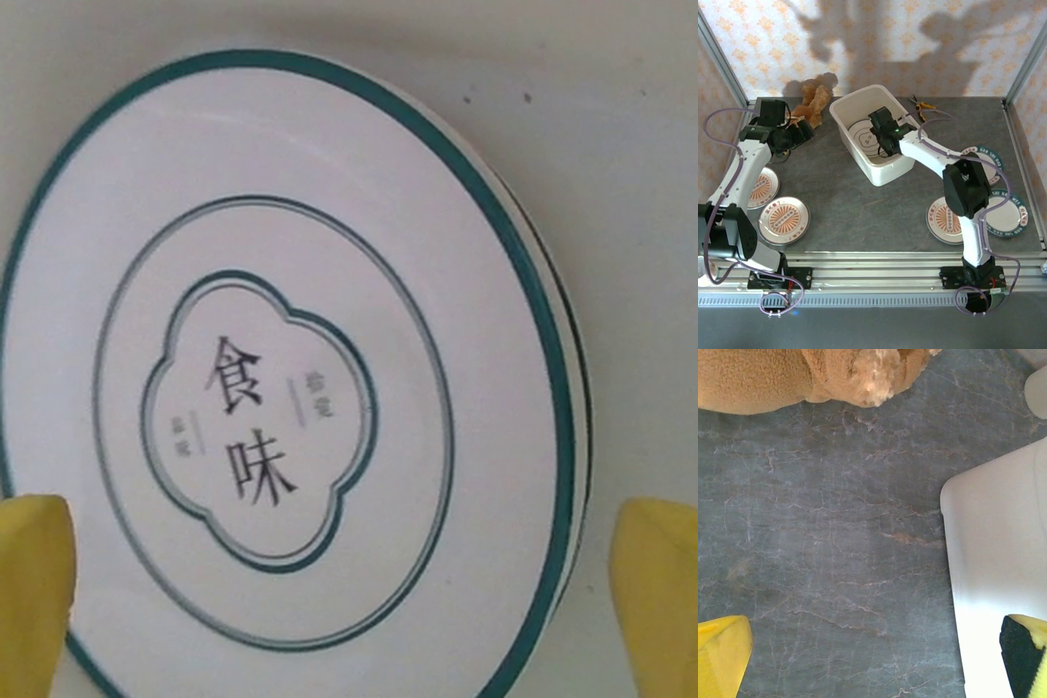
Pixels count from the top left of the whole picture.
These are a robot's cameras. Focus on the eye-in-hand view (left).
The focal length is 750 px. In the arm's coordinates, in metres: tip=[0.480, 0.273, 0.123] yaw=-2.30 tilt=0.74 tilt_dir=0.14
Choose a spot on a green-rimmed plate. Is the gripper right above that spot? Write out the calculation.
Green-rimmed plate: at (288, 394)
Spot straight below the gripper: (536, 430)
Gap right in the picture ≈ -0.062 m
Gap up in the picture ≈ 0.001 m
Picture right, in the arm's axes = (cos(yaw), sin(yaw)) = (cos(-2.30), sin(-2.30)) = (-0.666, -0.746)
Picture up, in the arm's axes = (-sin(yaw), cos(yaw)) = (0.746, -0.666)
Move = gap right × picture right + gap up × picture up = -0.062 × (-0.666, -0.746) + 0.001 × (0.746, -0.666) = (0.042, 0.046) m
Goal = tip + move = (0.480, 0.273) + (0.042, 0.046) = (0.522, 0.319) m
Distance to move = √(0.042² + 0.046²) = 0.062 m
Lined up (within 0.02 m)? 0.062 ≥ 0.02, so no
